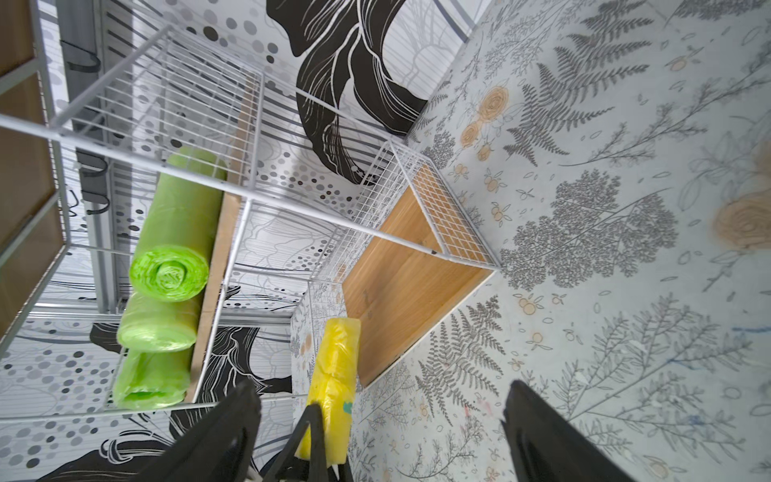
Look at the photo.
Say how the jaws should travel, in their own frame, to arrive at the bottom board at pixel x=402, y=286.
right by 2.7 centimetres, down by 14.0 centimetres, forward by 25.6 centimetres

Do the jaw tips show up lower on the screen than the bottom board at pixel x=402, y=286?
yes

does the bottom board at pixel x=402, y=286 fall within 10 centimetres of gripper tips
no

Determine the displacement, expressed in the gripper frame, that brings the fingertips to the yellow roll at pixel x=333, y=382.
left by 6.3 centimetres, down by 21.3 centimetres, forward by 16.7 centimetres

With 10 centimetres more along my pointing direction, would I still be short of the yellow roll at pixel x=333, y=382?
yes

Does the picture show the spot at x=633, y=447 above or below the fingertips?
below

